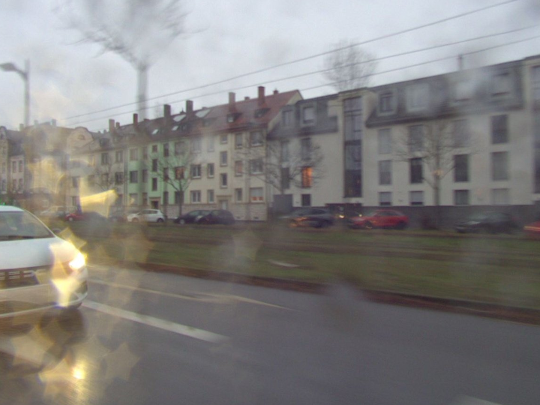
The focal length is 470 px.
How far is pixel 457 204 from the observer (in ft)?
127

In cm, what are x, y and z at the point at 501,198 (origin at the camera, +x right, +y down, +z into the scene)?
(1799, -27, 3662)

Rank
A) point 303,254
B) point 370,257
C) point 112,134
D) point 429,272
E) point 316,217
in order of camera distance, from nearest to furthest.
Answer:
1. point 429,272
2. point 370,257
3. point 303,254
4. point 316,217
5. point 112,134

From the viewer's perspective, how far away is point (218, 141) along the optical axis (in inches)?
2193

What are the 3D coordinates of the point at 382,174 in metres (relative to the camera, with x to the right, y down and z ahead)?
(10.30, -2.55, 43.02)

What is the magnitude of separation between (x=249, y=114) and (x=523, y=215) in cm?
3190

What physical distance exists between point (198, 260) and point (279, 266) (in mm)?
2151

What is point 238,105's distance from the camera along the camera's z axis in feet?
199

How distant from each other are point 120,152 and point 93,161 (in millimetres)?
8337

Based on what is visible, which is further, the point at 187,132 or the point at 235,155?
the point at 187,132

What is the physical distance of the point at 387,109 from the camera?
1699 inches

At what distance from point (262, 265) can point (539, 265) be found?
19.1 feet

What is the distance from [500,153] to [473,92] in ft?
17.9

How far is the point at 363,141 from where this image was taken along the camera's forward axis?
43.9m

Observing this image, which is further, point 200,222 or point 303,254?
point 200,222

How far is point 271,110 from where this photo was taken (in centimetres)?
5349

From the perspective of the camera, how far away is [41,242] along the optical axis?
6913mm

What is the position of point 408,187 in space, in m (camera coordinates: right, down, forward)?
(12.14, -1.31, 41.06)

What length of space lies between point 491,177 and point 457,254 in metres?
27.5

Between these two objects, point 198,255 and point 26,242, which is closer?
point 26,242

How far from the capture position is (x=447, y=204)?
39.0 m

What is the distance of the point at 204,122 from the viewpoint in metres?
58.7

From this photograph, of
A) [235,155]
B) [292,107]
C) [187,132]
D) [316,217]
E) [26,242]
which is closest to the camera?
[26,242]
